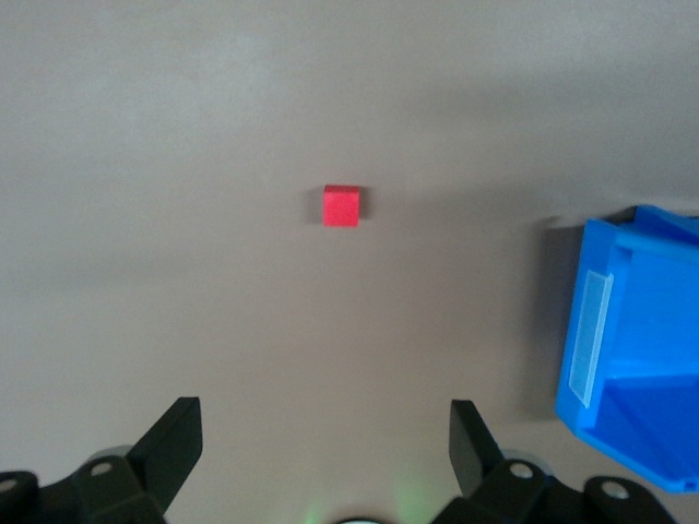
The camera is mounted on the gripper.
**Question:** how wide would u say the red cube is
Answer in cm. A rough figure will do. Digits only.
**Answer:** 3

